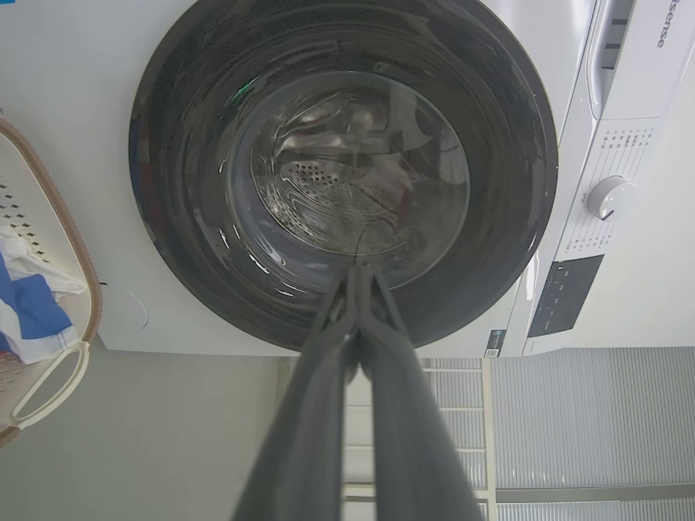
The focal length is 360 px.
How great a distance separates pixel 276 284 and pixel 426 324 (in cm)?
22.5

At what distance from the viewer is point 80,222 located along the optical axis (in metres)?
0.513

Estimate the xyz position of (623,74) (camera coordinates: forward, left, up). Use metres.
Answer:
(0.347, -0.298, 0.202)

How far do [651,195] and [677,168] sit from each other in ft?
0.140

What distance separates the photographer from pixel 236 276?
0.500 meters

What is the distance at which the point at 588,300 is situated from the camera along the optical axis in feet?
1.826

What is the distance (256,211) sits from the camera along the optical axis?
1.682ft

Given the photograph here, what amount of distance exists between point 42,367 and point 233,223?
0.924 ft

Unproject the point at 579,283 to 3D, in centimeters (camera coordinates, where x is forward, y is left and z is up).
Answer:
(52.5, -36.0, -3.6)

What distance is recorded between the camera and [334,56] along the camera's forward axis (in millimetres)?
358

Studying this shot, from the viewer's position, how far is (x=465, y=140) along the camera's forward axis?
1.276 feet

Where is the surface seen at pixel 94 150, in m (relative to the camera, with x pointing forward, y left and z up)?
(0.448, 0.314, 0.136)

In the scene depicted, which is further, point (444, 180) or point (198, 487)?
point (198, 487)

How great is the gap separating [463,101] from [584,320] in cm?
45.9

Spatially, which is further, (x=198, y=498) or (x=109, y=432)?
(x=198, y=498)

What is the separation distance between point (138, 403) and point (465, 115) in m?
0.858

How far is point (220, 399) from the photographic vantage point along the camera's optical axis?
1.174m

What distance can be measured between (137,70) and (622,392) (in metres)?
2.248

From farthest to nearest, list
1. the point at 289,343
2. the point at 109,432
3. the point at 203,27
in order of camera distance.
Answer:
the point at 109,432 → the point at 289,343 → the point at 203,27

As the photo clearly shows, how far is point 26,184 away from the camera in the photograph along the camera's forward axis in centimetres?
41.0

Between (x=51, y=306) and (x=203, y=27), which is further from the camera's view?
(x=51, y=306)

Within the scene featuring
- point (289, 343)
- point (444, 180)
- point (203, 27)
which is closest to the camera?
point (203, 27)

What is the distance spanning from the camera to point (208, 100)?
0.377m
